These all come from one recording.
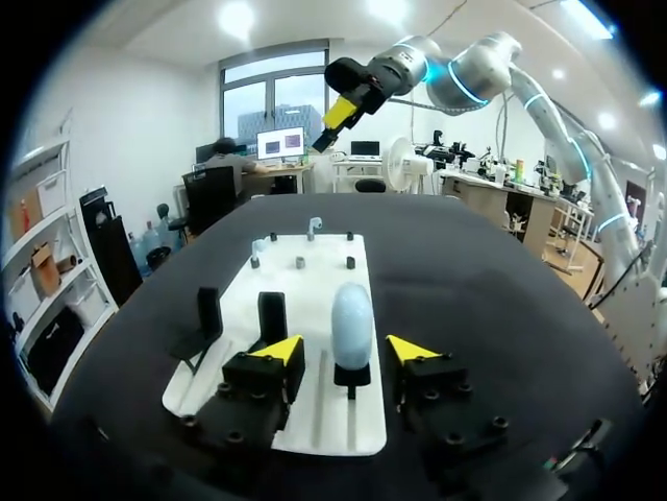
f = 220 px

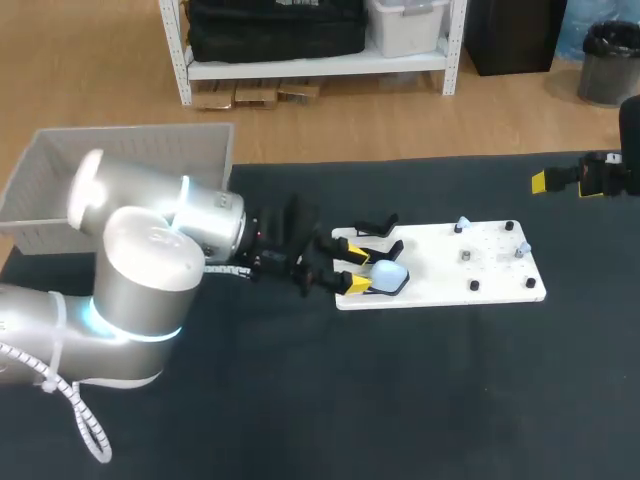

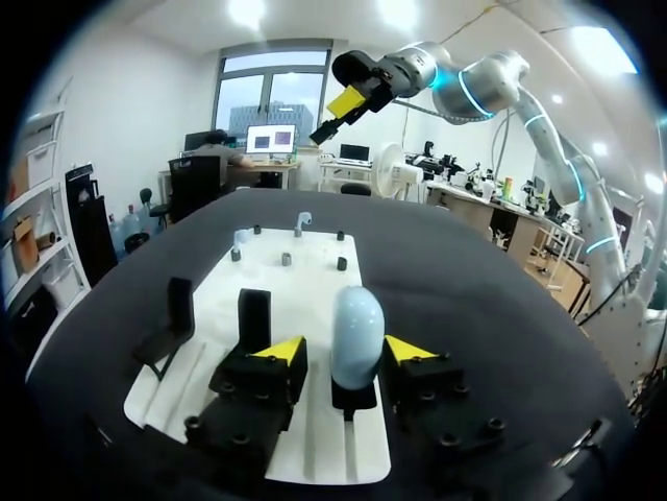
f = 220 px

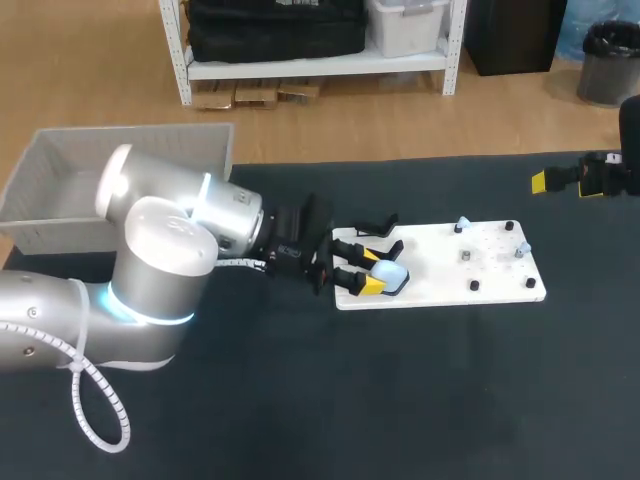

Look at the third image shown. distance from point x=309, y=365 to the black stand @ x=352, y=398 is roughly 46 mm
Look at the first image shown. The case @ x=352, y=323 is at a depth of 107 mm.
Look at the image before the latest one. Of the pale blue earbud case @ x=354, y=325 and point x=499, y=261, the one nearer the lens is the pale blue earbud case @ x=354, y=325.
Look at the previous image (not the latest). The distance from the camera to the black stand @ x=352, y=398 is 84 mm.
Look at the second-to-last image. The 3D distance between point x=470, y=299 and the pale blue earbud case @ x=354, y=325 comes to 187 mm.
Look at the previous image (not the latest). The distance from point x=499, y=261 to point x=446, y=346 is 273 mm.
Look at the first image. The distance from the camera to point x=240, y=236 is 368 mm.
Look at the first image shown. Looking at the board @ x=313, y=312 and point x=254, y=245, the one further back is point x=254, y=245.
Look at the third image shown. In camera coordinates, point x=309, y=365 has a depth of 122 mm.
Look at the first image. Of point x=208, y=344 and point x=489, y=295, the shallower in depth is point x=208, y=344.
